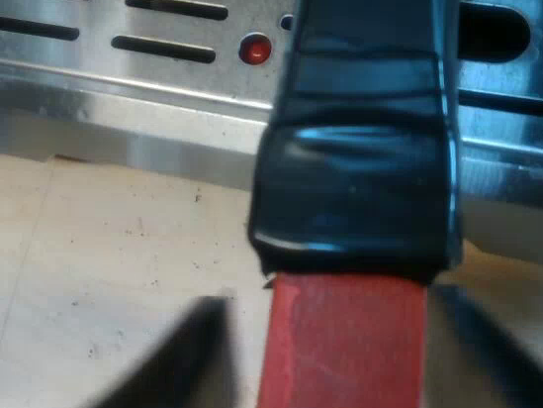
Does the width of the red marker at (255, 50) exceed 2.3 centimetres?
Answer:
No.
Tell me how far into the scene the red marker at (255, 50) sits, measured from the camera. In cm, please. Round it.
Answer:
About 20 centimetres.
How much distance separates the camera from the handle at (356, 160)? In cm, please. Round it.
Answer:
About 8 centimetres.
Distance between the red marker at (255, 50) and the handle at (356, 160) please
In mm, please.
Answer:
About 127 millimetres.
